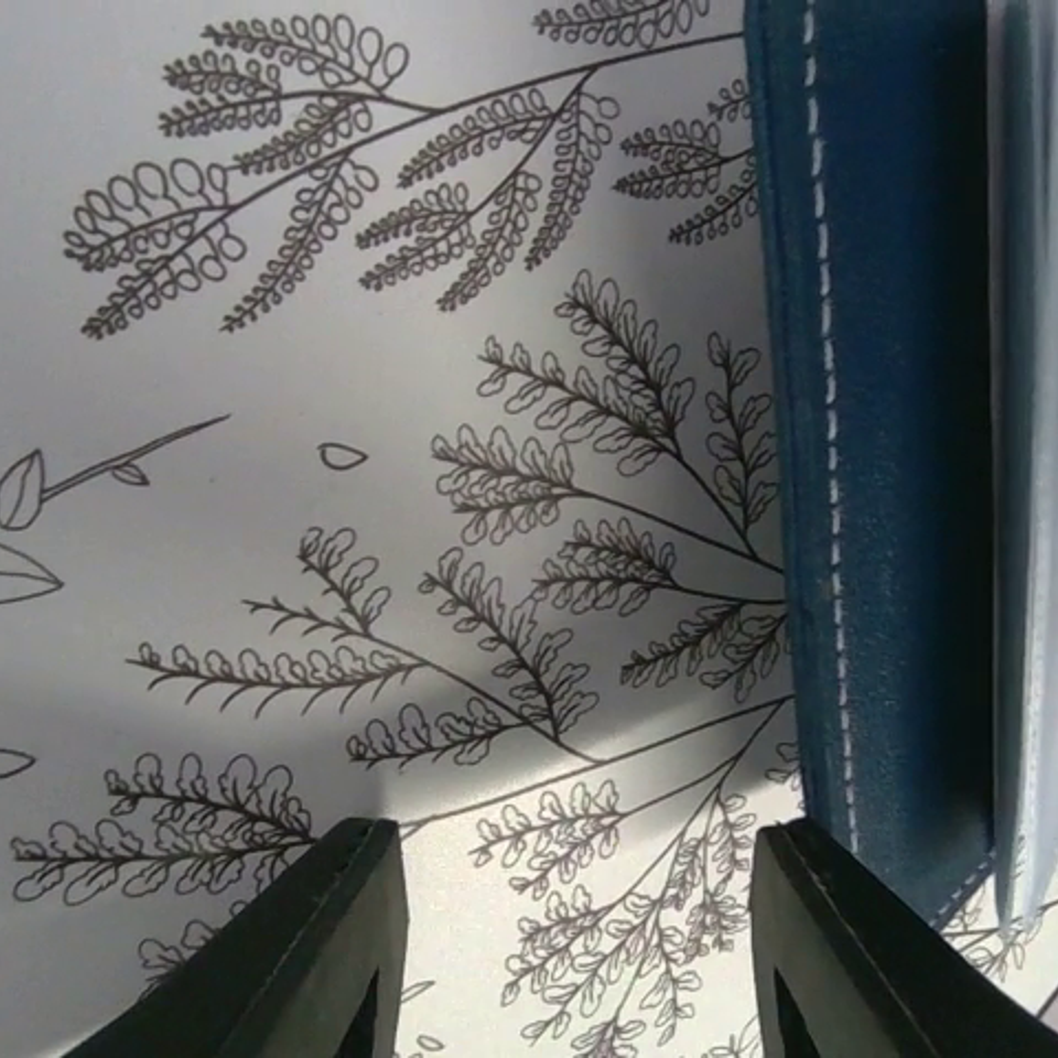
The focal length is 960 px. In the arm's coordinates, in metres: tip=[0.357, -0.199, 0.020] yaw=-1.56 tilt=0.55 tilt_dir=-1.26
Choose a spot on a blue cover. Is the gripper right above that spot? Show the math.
Blue cover: pixel (867, 71)
Going straight down, the gripper lands at: (526, 812)
Gap right in the picture ≈ 0.015 m
Gap up in the picture ≈ 0.072 m
Picture right, in the arm's axes = (cos(yaw), sin(yaw)) = (cos(-1.56), sin(-1.56)) = (0.011, -1.000)
Picture up, in the arm's axes = (-sin(yaw), cos(yaw)) = (1.000, 0.011)
Move = gap right · picture right + gap up · picture up = 0.015 · (0.011, -1.000) + 0.072 · (1.000, 0.011) = (0.072, -0.014) m
New position = tip + move = (0.357, -0.199) + (0.072, -0.014) = (0.429, -0.213) m
Length of the move = √(0.072² + (-0.014)²) = 0.073 m
Lined up (within 0.02 m)? 0.073 ≥ 0.02, so no
